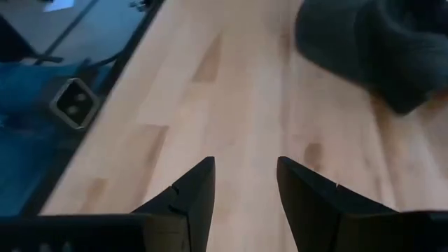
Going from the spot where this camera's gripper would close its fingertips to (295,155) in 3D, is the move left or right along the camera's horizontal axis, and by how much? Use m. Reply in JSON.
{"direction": "right", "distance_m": 0.056}

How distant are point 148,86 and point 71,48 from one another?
1923 mm

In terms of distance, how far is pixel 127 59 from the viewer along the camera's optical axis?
0.331m

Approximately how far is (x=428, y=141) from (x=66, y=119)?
0.366 metres

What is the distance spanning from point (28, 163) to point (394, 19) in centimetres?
56.2

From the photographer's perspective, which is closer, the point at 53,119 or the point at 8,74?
the point at 53,119

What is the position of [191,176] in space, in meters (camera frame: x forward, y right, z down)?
(0.082, -0.013, 0.018)

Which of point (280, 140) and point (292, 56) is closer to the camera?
point (280, 140)

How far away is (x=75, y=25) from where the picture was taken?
1949 mm

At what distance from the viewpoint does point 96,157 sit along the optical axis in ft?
0.800

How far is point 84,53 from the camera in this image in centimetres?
171.4

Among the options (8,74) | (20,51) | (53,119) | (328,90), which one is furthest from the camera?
(20,51)

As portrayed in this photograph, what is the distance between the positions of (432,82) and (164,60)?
0.310 m

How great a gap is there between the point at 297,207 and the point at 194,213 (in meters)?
0.039

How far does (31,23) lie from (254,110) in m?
2.678

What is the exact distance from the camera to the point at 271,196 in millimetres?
205

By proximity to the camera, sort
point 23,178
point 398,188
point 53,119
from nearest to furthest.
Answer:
point 398,188 < point 53,119 < point 23,178

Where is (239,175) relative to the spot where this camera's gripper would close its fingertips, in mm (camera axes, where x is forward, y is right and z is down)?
(110, 0, 28)

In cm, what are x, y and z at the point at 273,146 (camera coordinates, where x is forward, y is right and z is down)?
(23.4, 4.7, 2.0)

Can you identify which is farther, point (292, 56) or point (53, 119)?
point (292, 56)

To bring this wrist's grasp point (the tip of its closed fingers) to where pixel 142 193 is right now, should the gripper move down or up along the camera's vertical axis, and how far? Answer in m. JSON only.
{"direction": "down", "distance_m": 0.046}

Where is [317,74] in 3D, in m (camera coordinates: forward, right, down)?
(0.284, 0.112, -0.065)

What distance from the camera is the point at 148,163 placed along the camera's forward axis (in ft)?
0.771

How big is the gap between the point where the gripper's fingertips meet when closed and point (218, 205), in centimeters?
11.1

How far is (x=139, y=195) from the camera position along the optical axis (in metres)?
0.217

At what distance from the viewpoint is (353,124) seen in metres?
0.240

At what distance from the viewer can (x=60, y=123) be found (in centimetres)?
23.5
